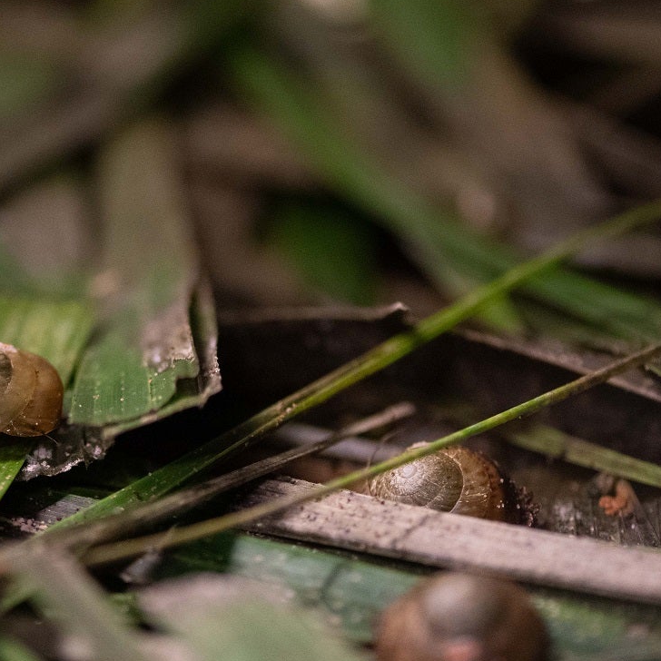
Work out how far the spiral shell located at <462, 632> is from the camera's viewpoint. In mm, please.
103 millimeters.

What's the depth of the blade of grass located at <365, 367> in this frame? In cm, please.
12.9 centimeters.

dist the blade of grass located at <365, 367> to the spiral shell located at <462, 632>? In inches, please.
1.3 inches.

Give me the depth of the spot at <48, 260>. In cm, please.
17.6 centimeters.

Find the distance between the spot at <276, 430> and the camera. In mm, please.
129 millimeters.

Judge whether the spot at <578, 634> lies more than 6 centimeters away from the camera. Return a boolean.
True

